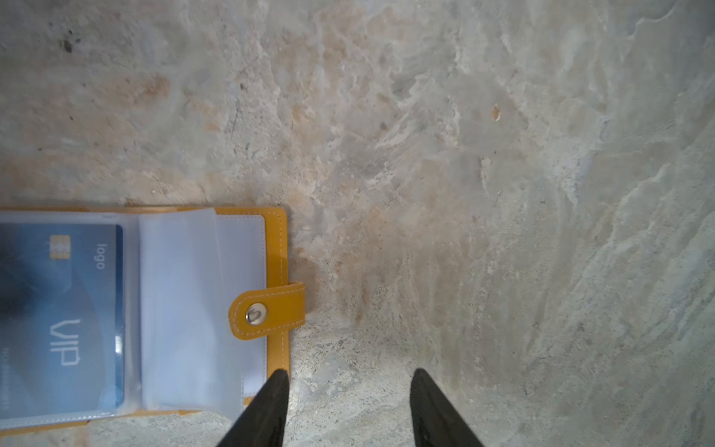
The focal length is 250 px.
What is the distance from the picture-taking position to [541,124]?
7.54 inches

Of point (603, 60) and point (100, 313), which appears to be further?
point (603, 60)

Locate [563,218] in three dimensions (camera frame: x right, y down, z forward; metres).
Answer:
(0.170, -0.016, 0.194)

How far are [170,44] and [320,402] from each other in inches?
8.47

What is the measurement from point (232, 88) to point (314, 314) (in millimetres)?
137

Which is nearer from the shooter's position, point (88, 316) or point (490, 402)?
point (88, 316)

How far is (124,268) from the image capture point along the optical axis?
5.06 inches

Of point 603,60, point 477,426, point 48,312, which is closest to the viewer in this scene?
point 48,312

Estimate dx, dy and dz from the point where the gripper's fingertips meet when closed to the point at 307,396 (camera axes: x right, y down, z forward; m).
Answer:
(-0.022, 0.039, 0.060)

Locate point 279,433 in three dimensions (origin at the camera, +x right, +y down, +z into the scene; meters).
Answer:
(-0.021, 0.059, 0.082)

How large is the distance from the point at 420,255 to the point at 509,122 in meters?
0.12

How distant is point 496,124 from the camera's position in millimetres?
184

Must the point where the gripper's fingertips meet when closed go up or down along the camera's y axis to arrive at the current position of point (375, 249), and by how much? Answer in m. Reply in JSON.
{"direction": "up", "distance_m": 0.045}

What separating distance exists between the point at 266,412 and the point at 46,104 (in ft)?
0.61

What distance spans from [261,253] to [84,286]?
8.5 cm

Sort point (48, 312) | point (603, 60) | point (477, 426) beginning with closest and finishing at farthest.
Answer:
point (48, 312) → point (477, 426) → point (603, 60)

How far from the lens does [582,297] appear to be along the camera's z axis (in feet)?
0.64

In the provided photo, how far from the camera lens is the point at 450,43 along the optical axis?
0.18 metres

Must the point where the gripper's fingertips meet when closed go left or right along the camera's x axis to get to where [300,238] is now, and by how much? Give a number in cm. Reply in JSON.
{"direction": "left", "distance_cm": 2.6}

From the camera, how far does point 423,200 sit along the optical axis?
0.17m

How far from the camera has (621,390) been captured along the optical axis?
0.661ft

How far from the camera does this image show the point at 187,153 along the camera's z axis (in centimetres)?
14.4

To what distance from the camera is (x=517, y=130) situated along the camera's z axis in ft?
0.61

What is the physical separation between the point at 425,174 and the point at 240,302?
136 millimetres

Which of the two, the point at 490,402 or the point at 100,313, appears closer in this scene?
the point at 100,313

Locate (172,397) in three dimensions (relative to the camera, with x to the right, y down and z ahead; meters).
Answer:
(-0.091, 0.077, 0.133)

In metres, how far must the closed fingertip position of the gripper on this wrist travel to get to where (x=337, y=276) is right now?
0.07
